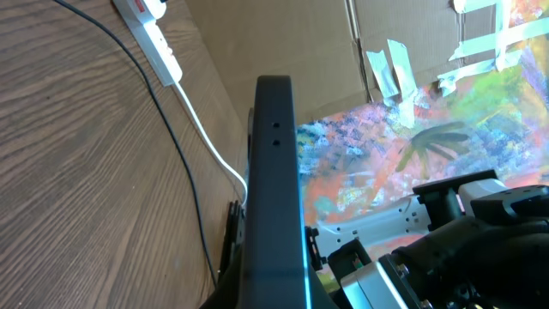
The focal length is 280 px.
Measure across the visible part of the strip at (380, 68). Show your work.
True size ≈ 16.0 cm
Opposite edges: (375, 52), (390, 96)
Apparent size = √((390 − 375)² + (96 − 52)²) = 46 px
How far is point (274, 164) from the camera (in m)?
0.09
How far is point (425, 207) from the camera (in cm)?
46.4
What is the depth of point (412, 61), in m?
0.89
